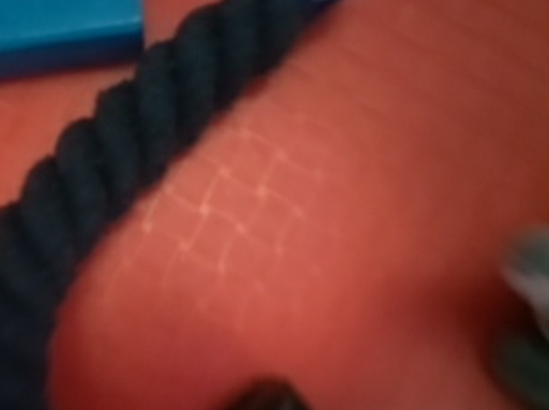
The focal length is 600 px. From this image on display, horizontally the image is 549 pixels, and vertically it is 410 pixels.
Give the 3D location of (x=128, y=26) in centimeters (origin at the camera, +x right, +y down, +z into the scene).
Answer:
(-2.5, -3.2, 10.8)

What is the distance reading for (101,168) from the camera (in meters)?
0.105

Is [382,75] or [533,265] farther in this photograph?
[382,75]

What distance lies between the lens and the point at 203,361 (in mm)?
113

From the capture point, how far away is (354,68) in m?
0.126

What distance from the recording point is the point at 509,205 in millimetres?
129

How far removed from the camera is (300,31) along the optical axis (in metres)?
0.115

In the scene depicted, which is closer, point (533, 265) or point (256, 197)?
point (533, 265)

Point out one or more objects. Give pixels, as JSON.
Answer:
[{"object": "rope", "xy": [59, 279]}]

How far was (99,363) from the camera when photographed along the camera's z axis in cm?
11.0

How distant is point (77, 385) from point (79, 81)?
59 mm

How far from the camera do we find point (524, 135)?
131 millimetres

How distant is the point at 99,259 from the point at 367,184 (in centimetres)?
5.4

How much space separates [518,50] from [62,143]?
0.092 metres

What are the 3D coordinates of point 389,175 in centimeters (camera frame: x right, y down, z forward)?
(2.2, -0.6, 12.5)

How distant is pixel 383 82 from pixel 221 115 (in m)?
0.032

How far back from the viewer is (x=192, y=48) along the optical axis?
10.6 cm
